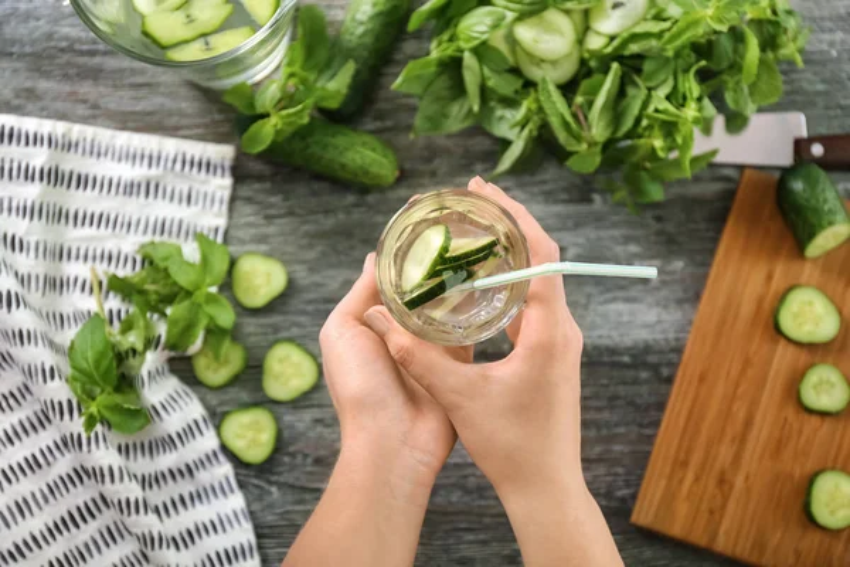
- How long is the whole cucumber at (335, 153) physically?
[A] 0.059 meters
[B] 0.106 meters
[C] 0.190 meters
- B
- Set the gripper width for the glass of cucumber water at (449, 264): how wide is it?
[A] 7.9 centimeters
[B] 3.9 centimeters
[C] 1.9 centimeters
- A
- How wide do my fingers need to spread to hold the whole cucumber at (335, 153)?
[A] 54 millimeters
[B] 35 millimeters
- B
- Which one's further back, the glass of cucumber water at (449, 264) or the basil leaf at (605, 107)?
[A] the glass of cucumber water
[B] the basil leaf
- B
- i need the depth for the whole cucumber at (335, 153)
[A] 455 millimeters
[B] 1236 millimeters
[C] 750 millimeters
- C
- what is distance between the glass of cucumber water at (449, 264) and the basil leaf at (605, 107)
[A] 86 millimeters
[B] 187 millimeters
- B
